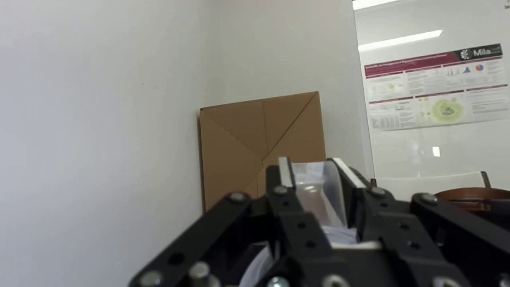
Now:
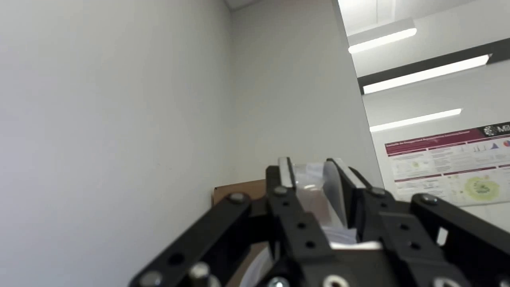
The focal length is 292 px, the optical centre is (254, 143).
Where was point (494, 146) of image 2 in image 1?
[466, 69]
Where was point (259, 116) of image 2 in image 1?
[243, 32]
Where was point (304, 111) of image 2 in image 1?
[292, 27]
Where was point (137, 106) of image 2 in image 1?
[112, 15]
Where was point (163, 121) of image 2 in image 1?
[142, 34]
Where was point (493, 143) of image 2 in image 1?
[467, 67]
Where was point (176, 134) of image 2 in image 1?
[157, 50]
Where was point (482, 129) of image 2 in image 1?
[459, 52]
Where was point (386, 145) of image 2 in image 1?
[366, 66]
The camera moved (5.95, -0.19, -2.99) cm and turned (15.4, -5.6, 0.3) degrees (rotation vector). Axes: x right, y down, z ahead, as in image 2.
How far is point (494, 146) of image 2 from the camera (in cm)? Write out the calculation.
In image 1: (466, 69)
Lens distortion: small
Corrected for the turn = (466, 69) rotated by (-15.4, 5.6, -0.3) degrees = (505, 145)
Parallax in x = 505 − 494 = 11 px
Pixels from centre = 505 − 254 = 251 px
Depth = (focal length × move right − pixels from centre × move ahead) / parallax = (292 × 5.95 − 251 × (-2.99)) / 11 = (1737.4 − (-750.49)) / 11 = 2487.89 / 11 = 226.2 cm
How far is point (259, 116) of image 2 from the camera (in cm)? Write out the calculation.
In image 1: (243, 32)
Lens distortion: small
Corrected for the turn = (243, 32) rotated by (-15.4, 5.6, -0.3) degrees = (271, 115)
Parallax in x = 271 − 259 = 12 px
Pixels from centre = 271 − 254 = 17 px
Depth = (focal length × move right − pixels from centre × move ahead) / parallax = (292 × 5.95 − 17 × (-2.99)) / 12 = (1737.4 − (-50.83)) / 12 = 1788.23 / 12 = 149.0 cm
